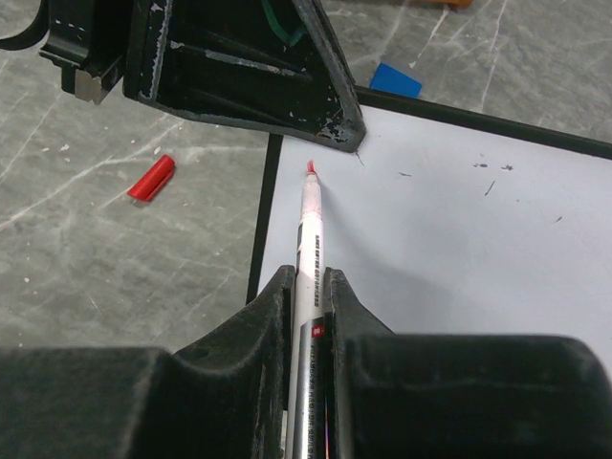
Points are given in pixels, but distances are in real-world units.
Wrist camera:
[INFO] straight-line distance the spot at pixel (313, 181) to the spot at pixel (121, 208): 20.1 centimeters
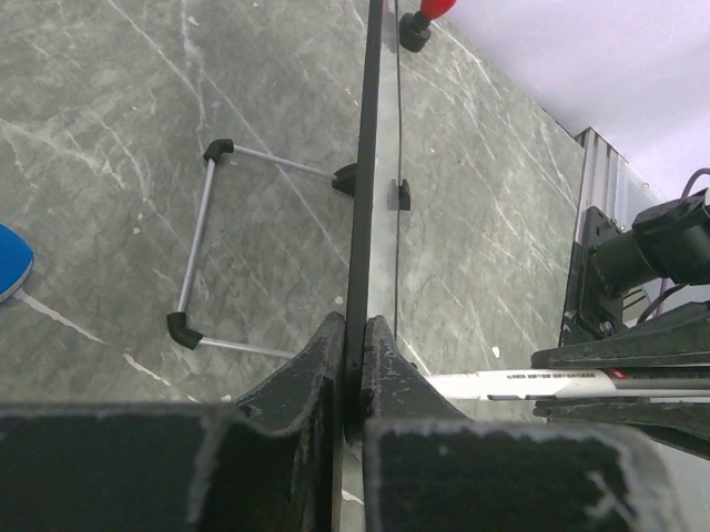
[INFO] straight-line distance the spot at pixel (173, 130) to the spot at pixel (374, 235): 26.1 centimeters
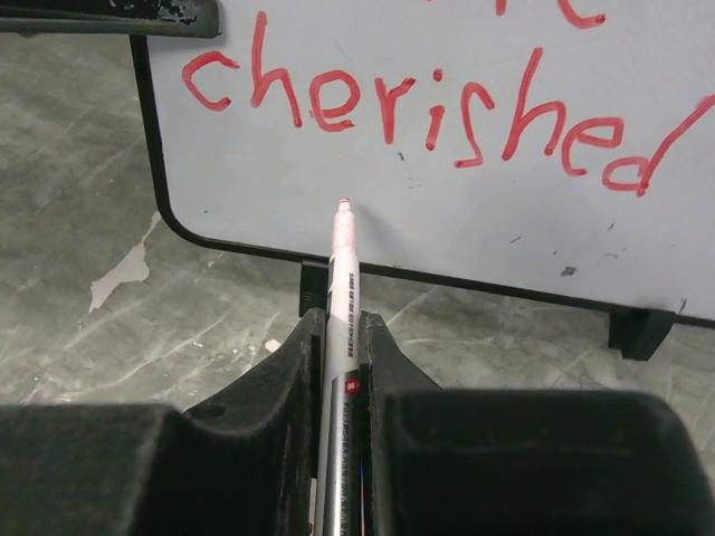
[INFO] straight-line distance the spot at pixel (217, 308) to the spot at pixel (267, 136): 9.4 centimeters
